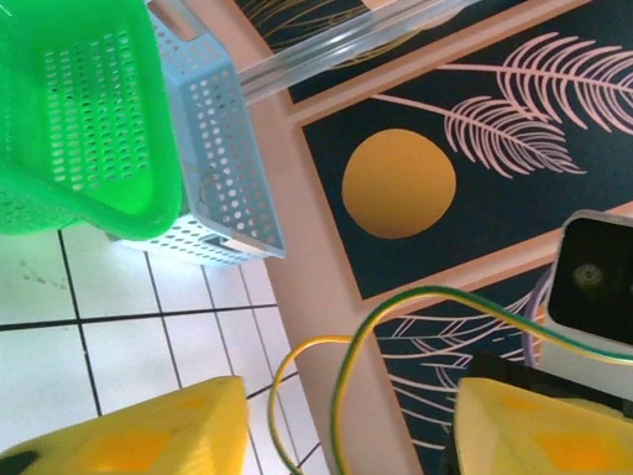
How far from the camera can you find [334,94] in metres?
0.82

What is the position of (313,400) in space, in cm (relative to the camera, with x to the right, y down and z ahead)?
(-0.4, 24.3, 74.0)

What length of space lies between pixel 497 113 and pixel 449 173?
119 millimetres

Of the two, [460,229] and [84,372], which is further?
[460,229]

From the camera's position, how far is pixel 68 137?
364 mm

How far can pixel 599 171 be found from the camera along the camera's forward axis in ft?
2.25

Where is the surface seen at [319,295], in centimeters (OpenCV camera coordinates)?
(0.6, 9.1, 78.2)

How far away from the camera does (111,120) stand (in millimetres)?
362

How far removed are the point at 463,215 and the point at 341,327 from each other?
25.4cm

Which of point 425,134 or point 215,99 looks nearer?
point 215,99

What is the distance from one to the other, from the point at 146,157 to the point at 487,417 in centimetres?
32.0

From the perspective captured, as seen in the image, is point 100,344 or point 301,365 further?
point 301,365

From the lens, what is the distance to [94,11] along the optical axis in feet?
1.27

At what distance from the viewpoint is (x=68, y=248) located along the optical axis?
367 mm

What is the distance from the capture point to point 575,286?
0.17m

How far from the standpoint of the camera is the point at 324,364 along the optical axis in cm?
76.3

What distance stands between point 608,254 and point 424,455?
63.8cm
